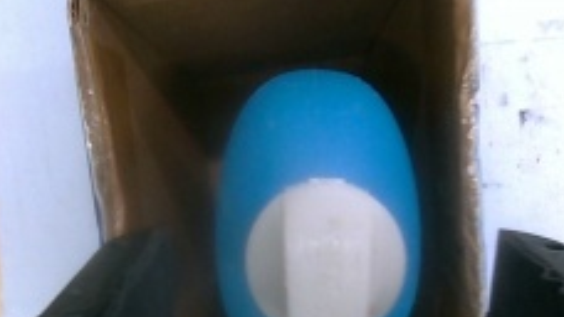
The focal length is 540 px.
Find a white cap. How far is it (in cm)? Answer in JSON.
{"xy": [325, 258], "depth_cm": 10.2}
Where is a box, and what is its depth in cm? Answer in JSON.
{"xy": [209, 11], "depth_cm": 16.8}
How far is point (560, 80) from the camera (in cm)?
29.1
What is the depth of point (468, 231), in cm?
13.6
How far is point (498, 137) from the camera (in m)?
0.295
